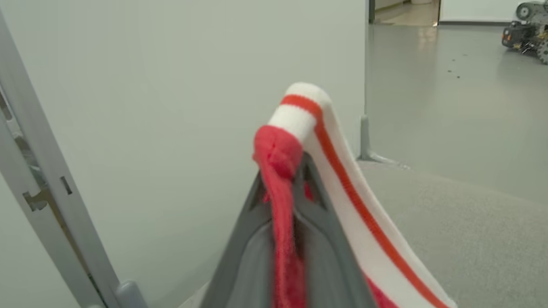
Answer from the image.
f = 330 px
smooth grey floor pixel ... (521, 112)
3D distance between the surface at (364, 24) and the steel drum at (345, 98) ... no steel drum in view
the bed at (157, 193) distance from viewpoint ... bed not visible
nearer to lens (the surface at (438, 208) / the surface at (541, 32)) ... the surface at (438, 208)
